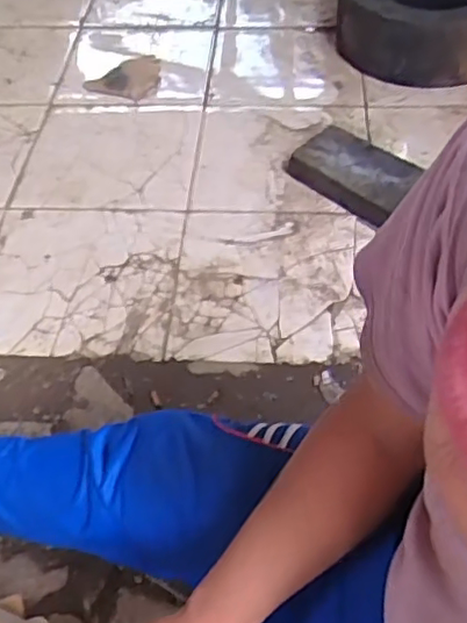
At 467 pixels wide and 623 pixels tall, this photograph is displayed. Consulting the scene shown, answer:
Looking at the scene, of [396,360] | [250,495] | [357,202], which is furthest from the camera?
[357,202]

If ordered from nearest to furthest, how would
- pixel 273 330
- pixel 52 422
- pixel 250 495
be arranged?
pixel 250 495 → pixel 52 422 → pixel 273 330

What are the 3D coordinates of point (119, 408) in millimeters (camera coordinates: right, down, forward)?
(-194, 164, 1137)

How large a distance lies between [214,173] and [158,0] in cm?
88.2

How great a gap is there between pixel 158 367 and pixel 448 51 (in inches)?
41.74

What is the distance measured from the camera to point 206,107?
1.754 meters

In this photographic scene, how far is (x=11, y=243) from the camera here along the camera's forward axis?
57.35 inches

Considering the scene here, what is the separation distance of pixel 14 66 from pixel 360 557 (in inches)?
68.28

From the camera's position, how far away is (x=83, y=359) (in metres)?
1.235

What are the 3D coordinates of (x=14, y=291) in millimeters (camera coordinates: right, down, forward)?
(-436, -40, 1348)

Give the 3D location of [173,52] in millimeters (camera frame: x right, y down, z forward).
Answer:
(-173, -747, 1991)

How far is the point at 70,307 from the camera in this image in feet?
4.306

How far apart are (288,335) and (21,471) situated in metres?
0.543

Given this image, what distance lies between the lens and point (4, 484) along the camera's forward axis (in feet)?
2.993

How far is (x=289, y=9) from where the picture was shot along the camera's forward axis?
2042mm

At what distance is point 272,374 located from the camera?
1.183 metres

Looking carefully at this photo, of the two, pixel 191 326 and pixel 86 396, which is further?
pixel 191 326

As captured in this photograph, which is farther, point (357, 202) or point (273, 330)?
point (357, 202)

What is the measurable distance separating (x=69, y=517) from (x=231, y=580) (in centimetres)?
34.0

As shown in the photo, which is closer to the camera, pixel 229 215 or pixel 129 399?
pixel 129 399

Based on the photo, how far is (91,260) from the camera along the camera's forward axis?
54.81 inches

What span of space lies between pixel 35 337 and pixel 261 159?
662 millimetres

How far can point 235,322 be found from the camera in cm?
126.8
